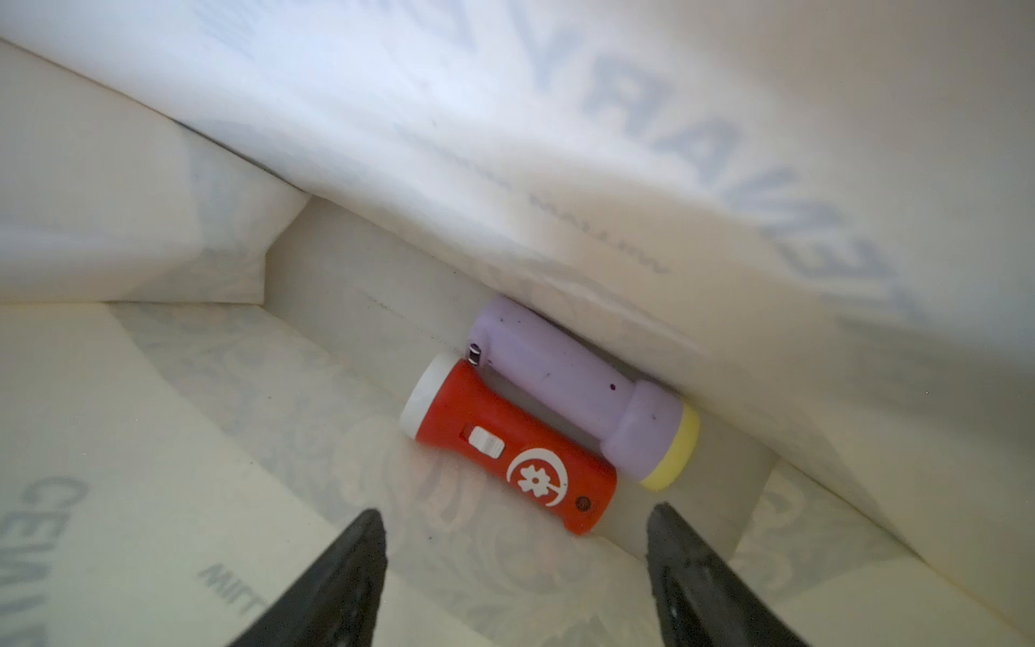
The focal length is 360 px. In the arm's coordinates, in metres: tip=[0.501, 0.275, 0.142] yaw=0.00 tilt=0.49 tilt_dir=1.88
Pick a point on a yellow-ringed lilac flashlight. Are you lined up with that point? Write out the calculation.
Yellow-ringed lilac flashlight: pixel (582, 393)
Spot straight below the gripper: (546, 425)
Error right in the picture ≈ 0.019 m
Error up in the picture ≈ 0.018 m
Picture right, in the arm's axes = (cos(yaw), sin(yaw)) = (cos(0.00), sin(0.00)) = (1.000, 0.000)
Picture up, in the arm's axes = (-sin(yaw), cos(yaw)) = (0.000, 1.000)
Move = error right * picture right + error up * picture up = 0.019 * (1.000, 0.000) + 0.018 * (0.000, 1.000) = (0.019, 0.018) m
Goal = tip + move = (0.501, 0.275) + (0.019, 0.018) = (0.520, 0.293) m
Distance to move = sqrt(0.019^2 + 0.018^2) = 0.026 m
Lined up (within 0.02 m)? 0.026 >= 0.02, so no
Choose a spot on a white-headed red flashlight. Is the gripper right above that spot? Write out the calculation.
White-headed red flashlight: pixel (505, 452)
Spot straight below the gripper: (546, 425)
Error right in the picture ≈ -0.020 m
Error up in the picture ≈ -0.012 m
Picture right, in the arm's axes = (cos(yaw), sin(yaw)) = (cos(0.00), sin(0.00)) = (1.000, 0.000)
Picture up, in the arm's axes = (-sin(yaw), cos(yaw)) = (0.000, 1.000)
Move = error right * picture right + error up * picture up = -0.020 * (1.000, 0.000) + (-0.012) * (0.000, 1.000) = (-0.020, -0.012) m
Goal = tip + move = (0.501, 0.275) + (-0.020, -0.012) = (0.481, 0.263) m
Distance to move = sqrt((-0.020)^2 + (-0.012)^2) = 0.023 m
Lined up (within 0.02 m)? 0.023 >= 0.02, so no
